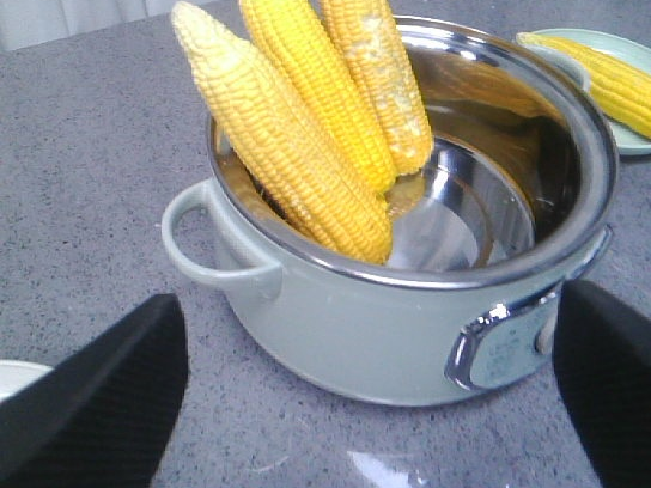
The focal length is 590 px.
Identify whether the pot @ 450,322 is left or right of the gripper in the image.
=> right
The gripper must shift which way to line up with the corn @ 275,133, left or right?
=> left
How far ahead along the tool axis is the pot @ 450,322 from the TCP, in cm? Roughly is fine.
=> 14 cm
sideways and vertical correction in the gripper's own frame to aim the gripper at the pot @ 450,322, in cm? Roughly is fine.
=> right by 4 cm and down by 10 cm
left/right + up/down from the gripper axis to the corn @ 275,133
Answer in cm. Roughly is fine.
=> left by 5 cm and down by 2 cm
